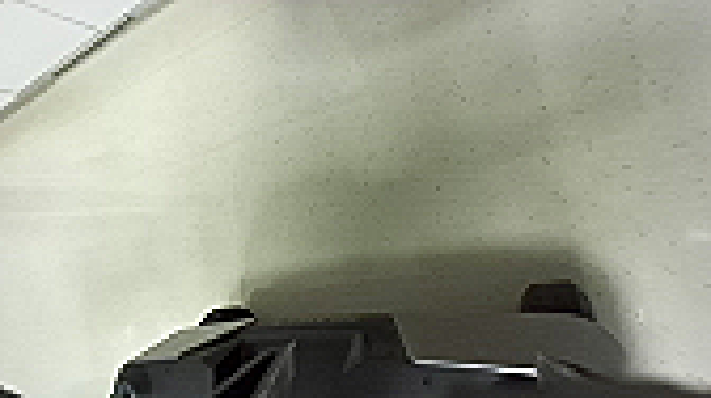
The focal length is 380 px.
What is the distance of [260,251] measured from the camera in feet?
2.574

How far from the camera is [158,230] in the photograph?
0.943m

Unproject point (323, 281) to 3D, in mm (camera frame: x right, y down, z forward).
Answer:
(-57, 154, 710)

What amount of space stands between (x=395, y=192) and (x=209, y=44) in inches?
22.14

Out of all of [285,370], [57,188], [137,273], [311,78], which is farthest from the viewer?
[57,188]

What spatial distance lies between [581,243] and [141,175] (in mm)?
977

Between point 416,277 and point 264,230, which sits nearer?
point 416,277

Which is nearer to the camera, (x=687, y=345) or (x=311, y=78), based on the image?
(x=687, y=345)

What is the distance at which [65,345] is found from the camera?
1.155 meters

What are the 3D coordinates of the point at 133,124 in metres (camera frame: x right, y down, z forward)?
(-0.578, -0.194, 0.997)

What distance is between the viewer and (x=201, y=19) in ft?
2.870

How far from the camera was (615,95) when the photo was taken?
0.490 m

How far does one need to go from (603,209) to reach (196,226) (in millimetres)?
785

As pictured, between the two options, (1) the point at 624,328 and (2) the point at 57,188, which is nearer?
(1) the point at 624,328

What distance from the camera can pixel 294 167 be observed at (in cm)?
73.8

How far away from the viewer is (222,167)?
2.739ft

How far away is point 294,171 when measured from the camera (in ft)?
2.422

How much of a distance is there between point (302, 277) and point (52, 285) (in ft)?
3.222

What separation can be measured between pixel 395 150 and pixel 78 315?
109.4 centimetres

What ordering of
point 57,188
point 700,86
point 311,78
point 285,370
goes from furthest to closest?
point 57,188 > point 311,78 > point 700,86 > point 285,370

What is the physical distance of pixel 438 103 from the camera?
60.5 centimetres

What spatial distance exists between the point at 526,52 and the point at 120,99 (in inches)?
39.52

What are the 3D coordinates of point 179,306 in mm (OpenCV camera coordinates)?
(-419, 260, 916)
